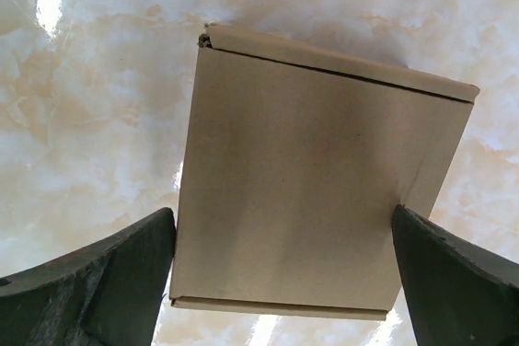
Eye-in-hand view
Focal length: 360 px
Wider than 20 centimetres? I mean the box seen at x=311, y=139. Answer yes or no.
no
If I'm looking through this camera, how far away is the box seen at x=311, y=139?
about 130 millimetres
